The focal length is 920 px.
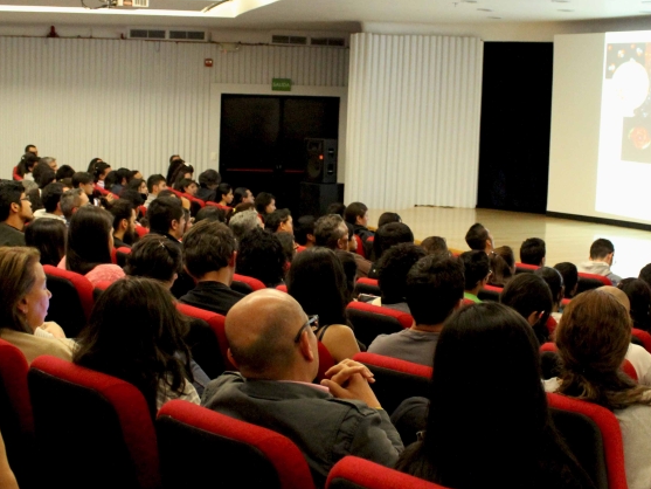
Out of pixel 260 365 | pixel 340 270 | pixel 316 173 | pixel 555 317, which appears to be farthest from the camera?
pixel 316 173

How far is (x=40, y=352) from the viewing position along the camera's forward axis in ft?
8.55

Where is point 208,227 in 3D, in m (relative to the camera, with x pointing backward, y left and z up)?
(-3.83, 0.49, 0.07)

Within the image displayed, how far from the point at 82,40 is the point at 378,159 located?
18.0 feet

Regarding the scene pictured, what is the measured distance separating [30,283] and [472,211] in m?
12.2

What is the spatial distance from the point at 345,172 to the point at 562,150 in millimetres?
3557

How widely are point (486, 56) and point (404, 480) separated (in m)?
14.0

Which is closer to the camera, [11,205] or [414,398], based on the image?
[414,398]

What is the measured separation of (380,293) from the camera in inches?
173

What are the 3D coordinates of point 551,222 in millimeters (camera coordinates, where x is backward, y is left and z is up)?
(-13035, -3167, 302)

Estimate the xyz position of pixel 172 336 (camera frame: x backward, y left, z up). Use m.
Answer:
(-2.32, 0.39, -0.23)

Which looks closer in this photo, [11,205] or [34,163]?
[11,205]

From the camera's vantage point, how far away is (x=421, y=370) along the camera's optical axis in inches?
97.4

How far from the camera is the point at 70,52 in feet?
51.0

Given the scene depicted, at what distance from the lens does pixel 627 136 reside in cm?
1225

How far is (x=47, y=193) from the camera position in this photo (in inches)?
266

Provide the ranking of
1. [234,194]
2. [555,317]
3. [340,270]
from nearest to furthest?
[340,270] < [555,317] < [234,194]

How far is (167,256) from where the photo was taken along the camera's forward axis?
3.59m

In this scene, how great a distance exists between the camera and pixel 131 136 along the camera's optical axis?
52.1 feet

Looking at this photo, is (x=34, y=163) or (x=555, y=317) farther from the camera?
(x=34, y=163)

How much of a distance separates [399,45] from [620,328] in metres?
12.2

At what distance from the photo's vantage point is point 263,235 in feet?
14.6

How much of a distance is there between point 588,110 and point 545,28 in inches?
66.6
